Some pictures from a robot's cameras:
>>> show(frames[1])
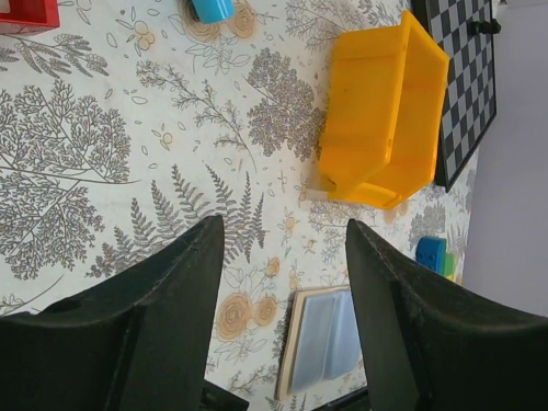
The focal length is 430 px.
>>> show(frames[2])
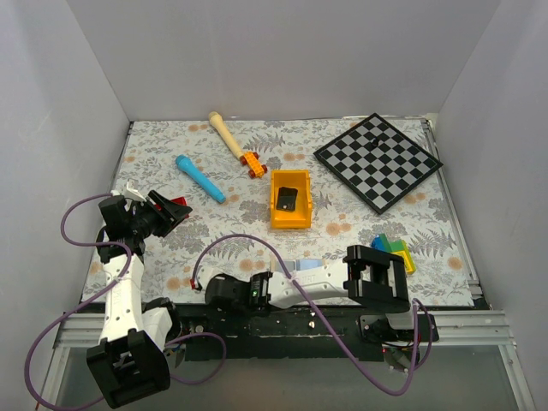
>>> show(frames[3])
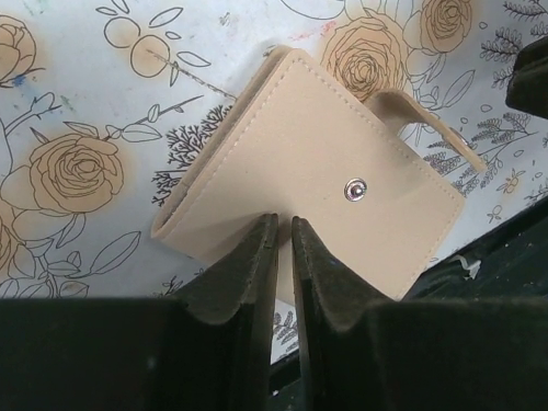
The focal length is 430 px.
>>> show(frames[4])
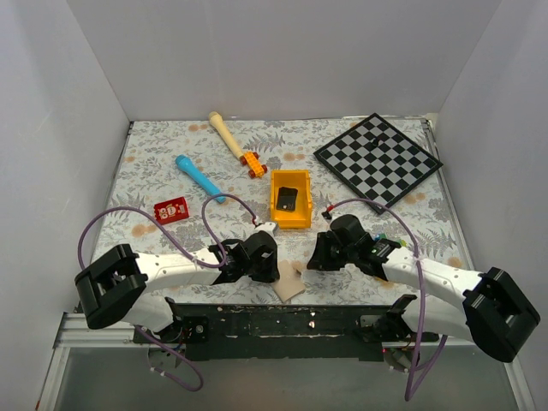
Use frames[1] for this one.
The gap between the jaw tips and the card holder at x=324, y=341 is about 34.5 cm.
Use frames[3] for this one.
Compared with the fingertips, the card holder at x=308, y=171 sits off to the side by 0.9 cm to the right.
